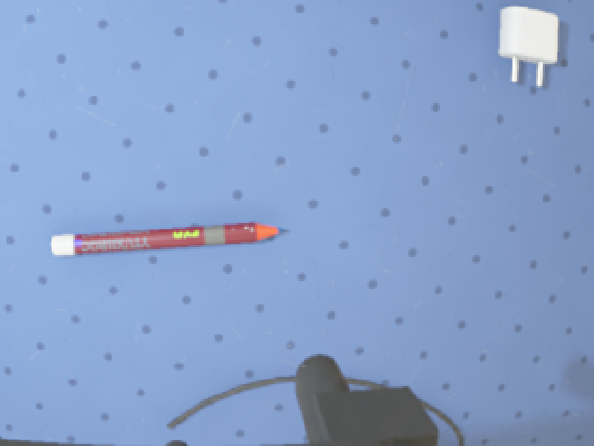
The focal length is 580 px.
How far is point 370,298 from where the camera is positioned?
363 mm

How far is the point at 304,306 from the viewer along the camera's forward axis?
0.36m

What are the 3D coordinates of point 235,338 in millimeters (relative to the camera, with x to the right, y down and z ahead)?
(-38, 72, 356)

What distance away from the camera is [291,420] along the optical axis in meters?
0.37

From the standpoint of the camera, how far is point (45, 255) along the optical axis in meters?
0.33

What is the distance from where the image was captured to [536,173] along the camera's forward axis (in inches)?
14.28

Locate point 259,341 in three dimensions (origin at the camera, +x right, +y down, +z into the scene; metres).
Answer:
(-0.023, 0.075, 0.358)

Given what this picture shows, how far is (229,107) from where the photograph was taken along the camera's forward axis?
1.077ft

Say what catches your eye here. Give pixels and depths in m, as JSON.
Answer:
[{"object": "marker", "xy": [162, 238], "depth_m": 0.326}, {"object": "plug", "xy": [529, 38], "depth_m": 0.323}]

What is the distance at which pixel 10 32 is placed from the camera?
0.30m

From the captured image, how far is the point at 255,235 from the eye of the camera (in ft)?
1.09
